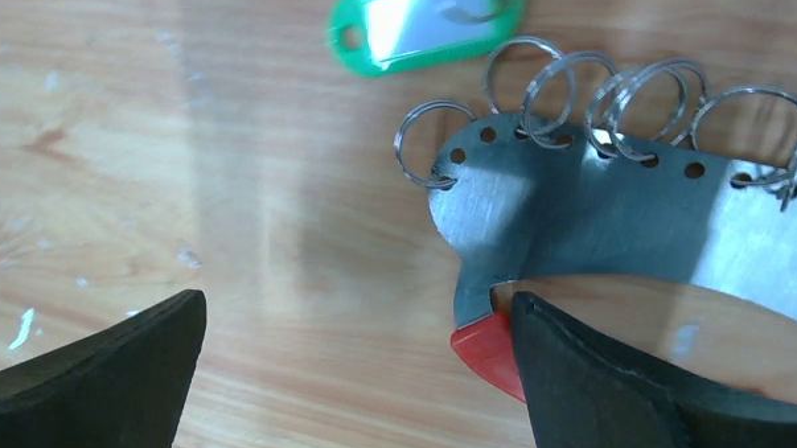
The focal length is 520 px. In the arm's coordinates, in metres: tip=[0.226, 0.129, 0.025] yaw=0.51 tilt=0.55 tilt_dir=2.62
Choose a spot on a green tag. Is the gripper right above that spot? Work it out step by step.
Green tag: at (448, 12)
Where the gripper would land: (373, 280)
Gap right in the picture ≈ 0.021 m
Gap up in the picture ≈ 0.077 m
Picture right, in the arm's axes = (cos(yaw), sin(yaw)) = (cos(0.51), sin(0.51)) = (0.873, 0.488)
Picture up, in the arm's axes = (-sin(yaw), cos(yaw)) = (-0.488, 0.873)
Move = gap right × picture right + gap up × picture up = 0.021 × (0.873, 0.488) + 0.077 × (-0.488, 0.873) = (-0.019, 0.077) m
Target = tip + move = (0.226, 0.129) + (-0.019, 0.077) = (0.207, 0.206) m
Length of the move = √((-0.019)² + 0.077²) = 0.079 m
Lined up (within 0.02 m)? 0.079 ≥ 0.02, so no
